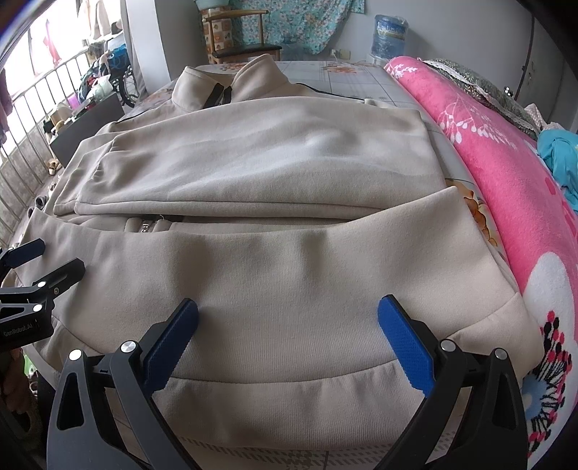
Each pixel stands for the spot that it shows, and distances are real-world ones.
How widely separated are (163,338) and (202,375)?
0.04m

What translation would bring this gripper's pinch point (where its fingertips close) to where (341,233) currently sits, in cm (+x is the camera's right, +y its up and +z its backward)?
(3.3, 4.0, -0.3)

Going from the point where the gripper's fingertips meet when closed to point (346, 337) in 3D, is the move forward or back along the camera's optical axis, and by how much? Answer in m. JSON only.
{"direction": "back", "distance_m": 0.024}

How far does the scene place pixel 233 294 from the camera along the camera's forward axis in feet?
0.38

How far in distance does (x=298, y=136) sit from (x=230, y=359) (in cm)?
18.3

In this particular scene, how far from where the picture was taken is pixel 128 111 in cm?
135.7

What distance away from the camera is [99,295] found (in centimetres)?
11.0

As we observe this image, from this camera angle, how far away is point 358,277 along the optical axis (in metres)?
0.12

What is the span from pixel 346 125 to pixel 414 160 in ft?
0.27

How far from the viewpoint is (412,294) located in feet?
0.36

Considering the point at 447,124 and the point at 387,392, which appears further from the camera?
the point at 447,124

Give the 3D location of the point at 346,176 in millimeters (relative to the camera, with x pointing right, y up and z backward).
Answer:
(40, 41, -138)

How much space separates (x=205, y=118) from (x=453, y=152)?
30.2 cm

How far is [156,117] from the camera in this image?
25.4 centimetres

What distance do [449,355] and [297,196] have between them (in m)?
0.12

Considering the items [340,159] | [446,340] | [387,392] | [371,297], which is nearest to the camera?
[446,340]

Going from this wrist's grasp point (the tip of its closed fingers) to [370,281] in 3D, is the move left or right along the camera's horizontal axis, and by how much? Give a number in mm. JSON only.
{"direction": "right", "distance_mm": 47}

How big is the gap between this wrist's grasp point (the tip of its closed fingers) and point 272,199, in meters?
0.06

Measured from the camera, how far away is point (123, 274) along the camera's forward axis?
118 millimetres

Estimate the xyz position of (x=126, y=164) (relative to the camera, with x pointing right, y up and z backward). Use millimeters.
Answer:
(-169, 79, -181)

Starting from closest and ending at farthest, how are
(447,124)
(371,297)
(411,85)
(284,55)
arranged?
(371,297), (447,124), (411,85), (284,55)

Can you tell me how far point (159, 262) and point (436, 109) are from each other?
1.517 feet

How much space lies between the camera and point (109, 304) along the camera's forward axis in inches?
4.19

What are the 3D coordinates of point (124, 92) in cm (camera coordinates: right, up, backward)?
(-145.4, 132.5, -126.4)

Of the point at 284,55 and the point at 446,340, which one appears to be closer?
the point at 446,340

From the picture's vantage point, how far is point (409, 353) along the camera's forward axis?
0.07 metres
